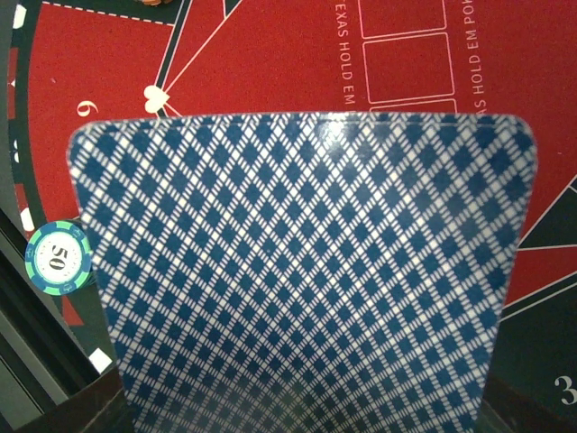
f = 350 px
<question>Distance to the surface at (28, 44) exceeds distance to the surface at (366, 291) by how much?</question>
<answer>About 161 millimeters</answer>
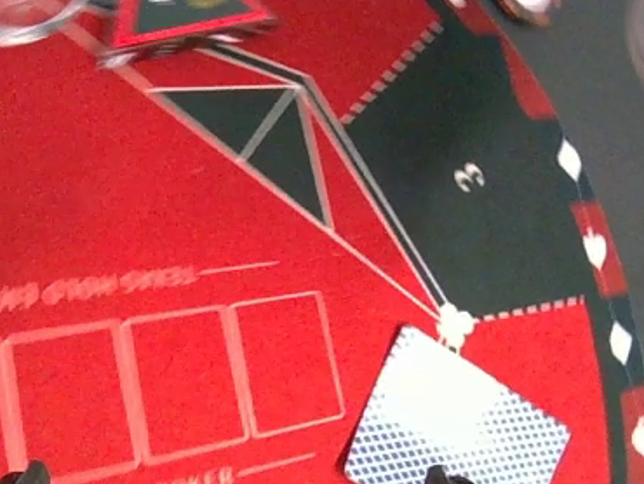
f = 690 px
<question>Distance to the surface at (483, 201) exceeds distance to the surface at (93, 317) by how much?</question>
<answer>About 88 millimeters</answer>
